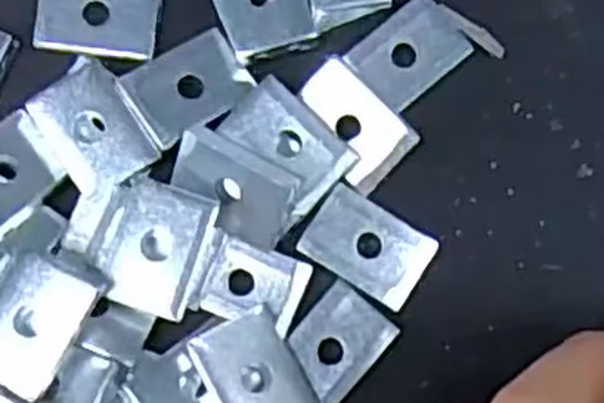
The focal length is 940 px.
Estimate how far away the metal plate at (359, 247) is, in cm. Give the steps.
Edge pixels: (316, 212), (420, 279)
Actual span ~ 2.9 cm
Span in the image = sqrt((420 - 316)**2 + (279 - 212)**2) = 124 px
Depth = focal length * actual span / span in the image = 940 * 2.9 / 124 = 22.0 cm
